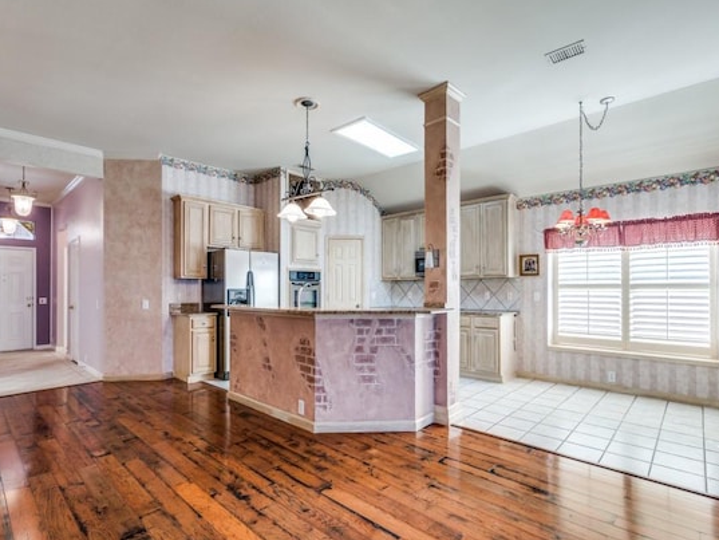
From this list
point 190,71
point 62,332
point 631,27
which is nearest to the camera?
point 631,27

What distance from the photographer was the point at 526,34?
9.01ft

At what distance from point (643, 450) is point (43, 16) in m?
5.21

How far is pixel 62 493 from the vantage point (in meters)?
2.27

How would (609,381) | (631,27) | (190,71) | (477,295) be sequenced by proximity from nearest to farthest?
(631,27), (190,71), (609,381), (477,295)

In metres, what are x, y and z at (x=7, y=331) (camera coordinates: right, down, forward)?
(-6.78, 1.20, 7.57)

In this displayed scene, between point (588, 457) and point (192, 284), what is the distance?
5021mm

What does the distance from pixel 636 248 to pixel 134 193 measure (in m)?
6.35

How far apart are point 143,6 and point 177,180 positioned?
3.13m

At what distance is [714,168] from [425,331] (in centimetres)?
362

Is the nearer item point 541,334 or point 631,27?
point 631,27

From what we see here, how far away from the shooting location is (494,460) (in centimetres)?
273

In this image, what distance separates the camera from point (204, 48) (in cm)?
298

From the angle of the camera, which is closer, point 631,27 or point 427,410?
point 631,27

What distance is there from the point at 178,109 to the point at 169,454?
3.16 meters

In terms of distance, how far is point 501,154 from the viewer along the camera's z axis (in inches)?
195

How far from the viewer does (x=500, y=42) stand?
2847mm

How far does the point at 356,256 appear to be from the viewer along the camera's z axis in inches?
258

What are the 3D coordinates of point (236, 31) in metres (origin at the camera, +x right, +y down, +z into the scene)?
(-0.85, -1.63, 2.77)

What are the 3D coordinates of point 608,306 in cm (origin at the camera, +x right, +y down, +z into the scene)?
(315, 46, 490)

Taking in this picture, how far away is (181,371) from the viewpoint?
5111mm

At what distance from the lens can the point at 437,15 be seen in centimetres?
259

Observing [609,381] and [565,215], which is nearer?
[565,215]
